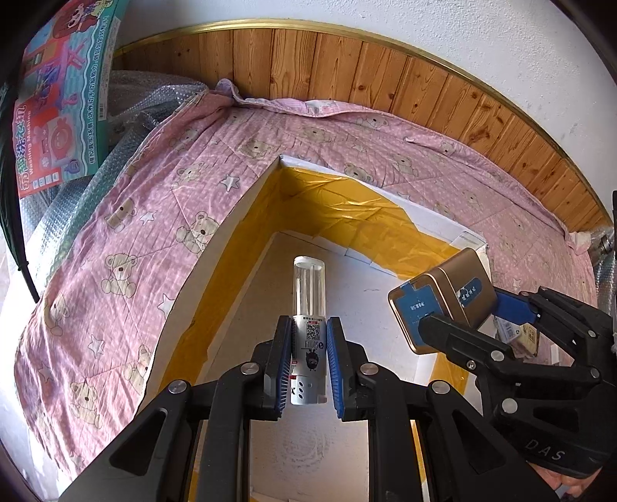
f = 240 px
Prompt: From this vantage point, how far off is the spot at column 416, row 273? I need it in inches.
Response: 10.5

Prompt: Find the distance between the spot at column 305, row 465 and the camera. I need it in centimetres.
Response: 17.4

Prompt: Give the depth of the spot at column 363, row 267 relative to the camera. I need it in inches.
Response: 11.3

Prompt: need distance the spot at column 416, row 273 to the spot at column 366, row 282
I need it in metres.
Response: 0.063

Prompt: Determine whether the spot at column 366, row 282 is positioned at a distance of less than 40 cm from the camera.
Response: yes

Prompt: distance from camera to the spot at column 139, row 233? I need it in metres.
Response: 0.256

